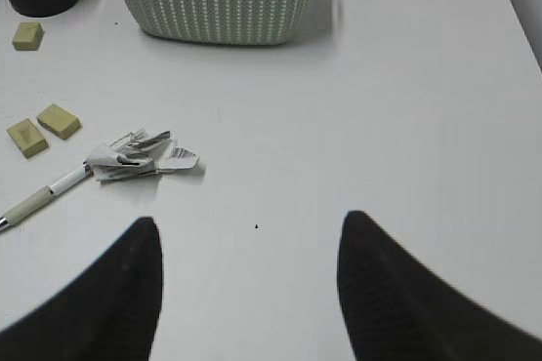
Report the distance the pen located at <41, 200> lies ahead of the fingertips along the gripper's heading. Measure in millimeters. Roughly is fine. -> 239
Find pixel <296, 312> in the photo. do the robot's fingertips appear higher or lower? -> higher
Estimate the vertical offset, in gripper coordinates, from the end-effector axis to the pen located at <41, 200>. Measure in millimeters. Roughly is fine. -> 121 down
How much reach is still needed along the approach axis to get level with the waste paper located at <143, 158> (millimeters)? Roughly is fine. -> 273
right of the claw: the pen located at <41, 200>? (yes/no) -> no
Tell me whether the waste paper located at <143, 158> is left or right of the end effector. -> left
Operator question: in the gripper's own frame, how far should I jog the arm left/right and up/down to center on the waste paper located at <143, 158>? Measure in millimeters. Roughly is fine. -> 89 to the left / 102 down
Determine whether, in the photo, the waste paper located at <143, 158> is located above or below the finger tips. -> above
